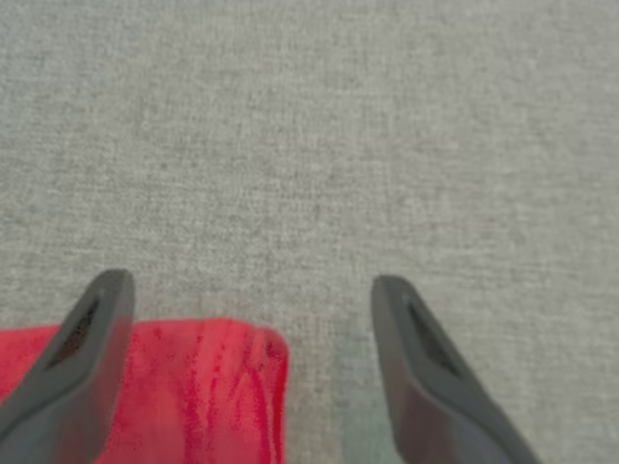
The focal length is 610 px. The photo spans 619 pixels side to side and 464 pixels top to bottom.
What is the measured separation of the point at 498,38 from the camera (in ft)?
0.571

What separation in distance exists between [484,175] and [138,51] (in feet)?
0.303

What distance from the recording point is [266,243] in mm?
132

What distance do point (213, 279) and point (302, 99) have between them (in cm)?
5.4

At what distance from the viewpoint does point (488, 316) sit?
131mm

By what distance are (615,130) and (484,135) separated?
35 mm

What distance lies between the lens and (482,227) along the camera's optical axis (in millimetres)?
141

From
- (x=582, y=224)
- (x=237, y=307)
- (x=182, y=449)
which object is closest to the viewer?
(x=182, y=449)

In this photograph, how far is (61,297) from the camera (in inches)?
4.73

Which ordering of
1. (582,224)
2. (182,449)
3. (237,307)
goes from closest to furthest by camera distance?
(182,449)
(237,307)
(582,224)

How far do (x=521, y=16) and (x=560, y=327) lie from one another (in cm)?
9.5

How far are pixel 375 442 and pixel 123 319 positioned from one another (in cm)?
5.4

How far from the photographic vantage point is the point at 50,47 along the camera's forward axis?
153mm

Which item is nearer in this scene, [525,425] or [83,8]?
[525,425]

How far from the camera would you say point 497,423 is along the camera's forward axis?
7.7 centimetres

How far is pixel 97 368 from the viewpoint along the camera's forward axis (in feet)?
0.264

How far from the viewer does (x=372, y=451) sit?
0.374ft

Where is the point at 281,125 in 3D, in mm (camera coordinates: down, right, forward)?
(-26, -7, 149)

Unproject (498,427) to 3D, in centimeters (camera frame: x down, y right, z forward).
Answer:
(2.4, 2.3, 7.7)

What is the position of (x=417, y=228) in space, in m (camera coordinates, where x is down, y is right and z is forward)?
(-0.001, 0.024, 0.139)

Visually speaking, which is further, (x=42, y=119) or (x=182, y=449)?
(x=42, y=119)

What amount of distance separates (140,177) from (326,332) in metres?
0.055

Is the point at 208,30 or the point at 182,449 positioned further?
the point at 208,30
